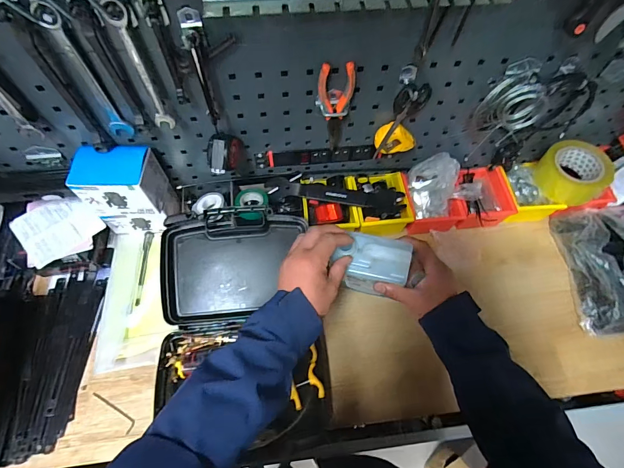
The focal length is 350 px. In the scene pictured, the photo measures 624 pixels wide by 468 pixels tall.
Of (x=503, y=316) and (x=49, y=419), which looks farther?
(x=503, y=316)

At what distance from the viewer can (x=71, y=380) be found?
59.1 cm

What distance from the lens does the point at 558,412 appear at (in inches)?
16.70

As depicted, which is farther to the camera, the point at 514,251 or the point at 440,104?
the point at 514,251

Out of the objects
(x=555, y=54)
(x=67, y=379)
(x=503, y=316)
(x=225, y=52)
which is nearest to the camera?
(x=225, y=52)

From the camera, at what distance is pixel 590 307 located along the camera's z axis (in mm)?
652

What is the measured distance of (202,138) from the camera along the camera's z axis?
0.609 meters

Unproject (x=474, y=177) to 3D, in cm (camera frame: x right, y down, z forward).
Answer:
(36.2, -12.6, 77.8)

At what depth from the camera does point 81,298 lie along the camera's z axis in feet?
2.145

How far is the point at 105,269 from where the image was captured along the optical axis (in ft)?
2.216

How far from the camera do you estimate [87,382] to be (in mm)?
591

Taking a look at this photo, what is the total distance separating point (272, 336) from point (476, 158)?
611mm

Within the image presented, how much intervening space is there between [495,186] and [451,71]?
0.303 metres

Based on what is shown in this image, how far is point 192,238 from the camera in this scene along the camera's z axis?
2.135 ft

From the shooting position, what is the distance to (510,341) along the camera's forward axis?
661 mm

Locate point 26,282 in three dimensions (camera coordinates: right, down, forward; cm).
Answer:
(-53.2, 9.1, 65.2)

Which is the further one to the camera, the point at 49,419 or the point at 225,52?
the point at 49,419

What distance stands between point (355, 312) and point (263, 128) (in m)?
0.374

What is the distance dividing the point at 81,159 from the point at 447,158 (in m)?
0.632

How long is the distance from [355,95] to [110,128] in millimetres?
393

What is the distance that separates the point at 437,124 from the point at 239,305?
49.6 cm

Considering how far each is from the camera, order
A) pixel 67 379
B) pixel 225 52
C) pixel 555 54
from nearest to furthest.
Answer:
pixel 225 52
pixel 555 54
pixel 67 379

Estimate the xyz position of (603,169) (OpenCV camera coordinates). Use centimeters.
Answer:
(55.3, -12.3, 66.3)
